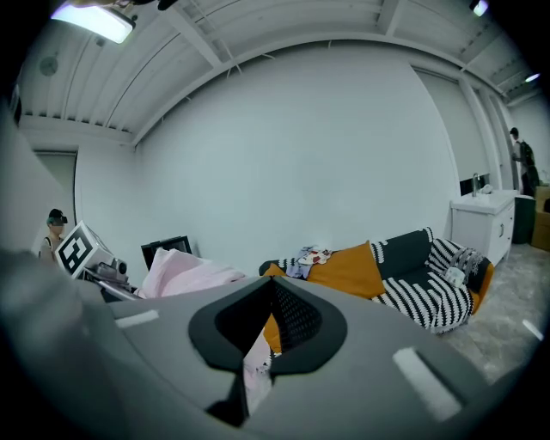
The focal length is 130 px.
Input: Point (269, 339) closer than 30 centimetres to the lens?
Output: No
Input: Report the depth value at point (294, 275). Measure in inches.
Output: 36.9 inches
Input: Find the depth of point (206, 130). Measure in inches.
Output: 43.5 inches
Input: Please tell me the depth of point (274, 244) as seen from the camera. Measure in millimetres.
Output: 1080 millimetres
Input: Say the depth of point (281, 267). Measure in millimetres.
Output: 1012 millimetres
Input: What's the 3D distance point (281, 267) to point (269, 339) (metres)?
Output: 0.522 metres
